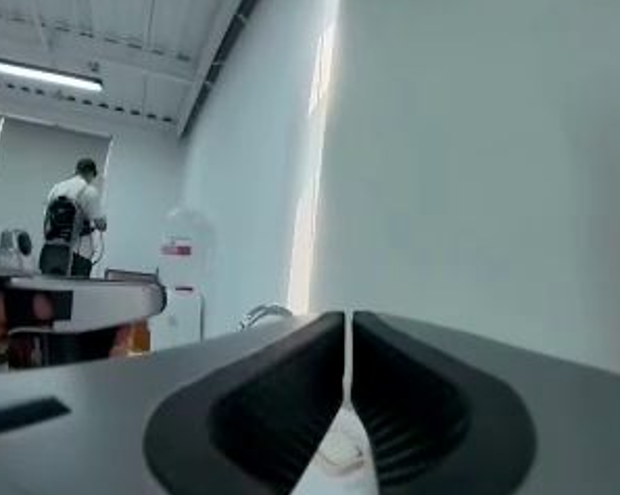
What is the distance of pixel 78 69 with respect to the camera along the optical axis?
2.801 metres

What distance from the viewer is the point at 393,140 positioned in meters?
0.768

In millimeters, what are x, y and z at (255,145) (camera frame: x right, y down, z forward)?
(-251, -447, 1358)

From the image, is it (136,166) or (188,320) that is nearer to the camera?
(188,320)

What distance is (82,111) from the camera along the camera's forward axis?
375.6cm

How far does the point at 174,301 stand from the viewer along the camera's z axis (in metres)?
1.888

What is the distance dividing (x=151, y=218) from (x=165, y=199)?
329 mm

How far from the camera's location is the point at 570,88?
1.225ft

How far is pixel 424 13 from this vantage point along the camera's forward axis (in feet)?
2.130

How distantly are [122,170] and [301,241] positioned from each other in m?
4.158

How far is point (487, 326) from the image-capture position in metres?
0.540

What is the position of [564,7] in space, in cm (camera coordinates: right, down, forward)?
(46.4, -40.3, 34.6)

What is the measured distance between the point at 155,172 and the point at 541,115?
468.8cm

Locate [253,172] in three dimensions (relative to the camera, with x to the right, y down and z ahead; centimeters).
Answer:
(-24.8, -31.5, 133.3)

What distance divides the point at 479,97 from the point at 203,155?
2561 millimetres

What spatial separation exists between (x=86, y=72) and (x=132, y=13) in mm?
1375

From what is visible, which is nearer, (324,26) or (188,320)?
(324,26)

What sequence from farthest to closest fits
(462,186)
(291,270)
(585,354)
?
1. (291,270)
2. (462,186)
3. (585,354)

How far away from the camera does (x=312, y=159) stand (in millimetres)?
1027

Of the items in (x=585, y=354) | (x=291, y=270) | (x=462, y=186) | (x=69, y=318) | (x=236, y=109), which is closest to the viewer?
(x=69, y=318)

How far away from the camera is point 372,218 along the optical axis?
83.7 cm

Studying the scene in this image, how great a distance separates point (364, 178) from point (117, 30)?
290.5 cm
